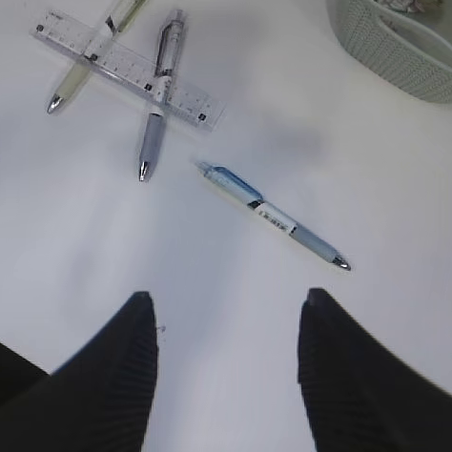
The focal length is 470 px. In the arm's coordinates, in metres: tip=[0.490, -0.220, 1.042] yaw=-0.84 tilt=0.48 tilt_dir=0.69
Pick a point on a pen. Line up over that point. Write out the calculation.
Pen: at (217, 174)
Spot straight below the gripper: (211, 253)
Gap right in the picture ≈ 0.005 m
Gap up in the picture ≈ 0.063 m
Picture right, in the arm's axes = (cos(yaw), sin(yaw)) = (cos(-0.84), sin(-0.84)) = (0.667, -0.745)
Picture up, in the arm's axes = (-sin(yaw), cos(yaw)) = (0.745, 0.667)
Move = gap right · picture right + gap up · picture up = 0.005 · (0.667, -0.745) + 0.063 · (0.745, 0.667) = (0.050, 0.038) m
New position = tip + move = (0.490, -0.220) + (0.050, 0.038) = (0.540, -0.182) m
Length of the move = √(0.050² + 0.038²) = 0.063 m
Already lined up (within 0.02 m)? 0.063 ≥ 0.02, so no
